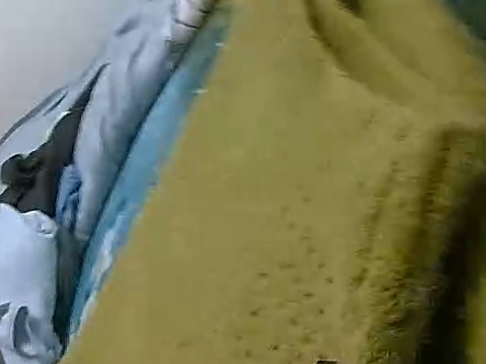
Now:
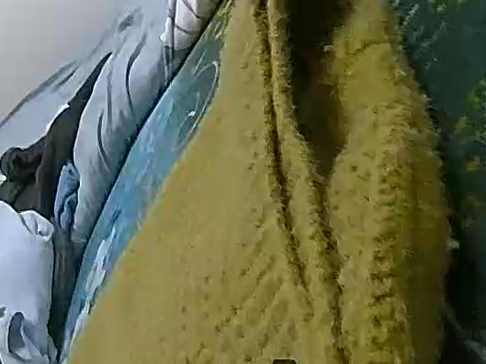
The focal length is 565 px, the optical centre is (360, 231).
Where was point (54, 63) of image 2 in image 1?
[42, 91]
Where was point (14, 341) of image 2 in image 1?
[19, 337]
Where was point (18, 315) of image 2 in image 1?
[23, 310]
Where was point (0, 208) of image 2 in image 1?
[3, 211]
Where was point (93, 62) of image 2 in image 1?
[88, 76]
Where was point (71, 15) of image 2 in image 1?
[59, 41]
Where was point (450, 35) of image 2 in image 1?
out of view
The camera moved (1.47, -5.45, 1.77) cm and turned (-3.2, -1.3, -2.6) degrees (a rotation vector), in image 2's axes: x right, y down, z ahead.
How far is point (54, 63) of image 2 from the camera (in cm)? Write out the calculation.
In image 1: (42, 91)
Lens distortion: too large to triangulate
Depth: about 168.4 cm
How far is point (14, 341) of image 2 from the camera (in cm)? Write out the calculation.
In image 1: (19, 337)
Lens distortion: too large to triangulate
Depth: about 55.9 cm
